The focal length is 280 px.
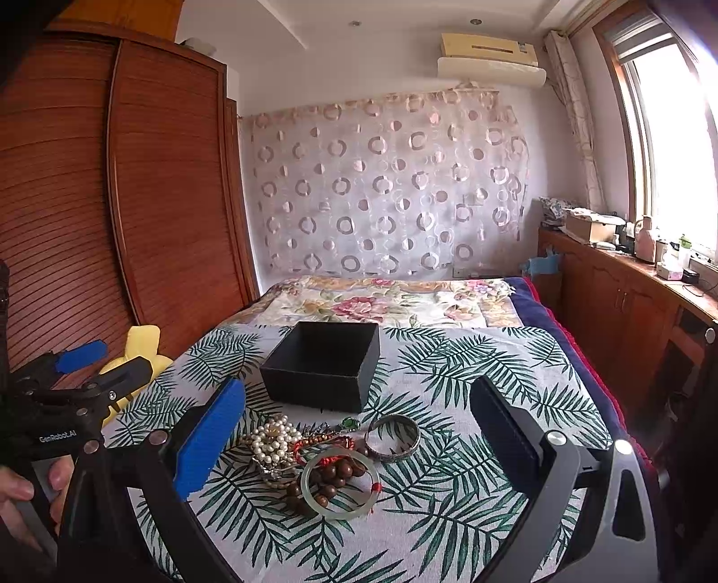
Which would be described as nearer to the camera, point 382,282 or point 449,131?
point 382,282

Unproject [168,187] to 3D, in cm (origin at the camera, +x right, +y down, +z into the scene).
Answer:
(-77.8, -47.6, 86.7)

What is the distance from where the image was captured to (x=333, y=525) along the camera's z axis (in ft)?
0.586

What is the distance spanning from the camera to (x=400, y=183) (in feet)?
6.434

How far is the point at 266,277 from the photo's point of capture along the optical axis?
97.21 inches

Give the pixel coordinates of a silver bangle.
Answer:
(393, 438)

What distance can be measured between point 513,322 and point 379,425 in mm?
945

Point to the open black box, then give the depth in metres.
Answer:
[324, 362], 0.408 metres

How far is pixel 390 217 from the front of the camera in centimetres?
208.0

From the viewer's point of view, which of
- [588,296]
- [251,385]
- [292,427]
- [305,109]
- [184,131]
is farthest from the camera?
[305,109]

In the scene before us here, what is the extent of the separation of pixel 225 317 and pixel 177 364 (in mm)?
931

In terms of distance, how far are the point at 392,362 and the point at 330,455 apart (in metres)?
0.196

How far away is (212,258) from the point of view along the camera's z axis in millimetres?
1199

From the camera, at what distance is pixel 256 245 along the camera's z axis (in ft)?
7.765

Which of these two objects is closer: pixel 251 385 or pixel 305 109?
pixel 251 385

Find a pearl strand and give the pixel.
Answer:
(273,442)

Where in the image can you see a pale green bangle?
(339,485)

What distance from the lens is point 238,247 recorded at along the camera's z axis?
4.626ft

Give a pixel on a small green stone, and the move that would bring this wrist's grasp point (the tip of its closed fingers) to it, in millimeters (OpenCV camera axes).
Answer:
(349,423), offset (-11, 100, 164)

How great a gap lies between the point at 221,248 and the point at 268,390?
116.6 centimetres

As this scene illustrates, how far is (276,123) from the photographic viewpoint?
190.7cm

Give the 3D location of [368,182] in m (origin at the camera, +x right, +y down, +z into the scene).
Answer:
(0.079, -0.935, 2.002)
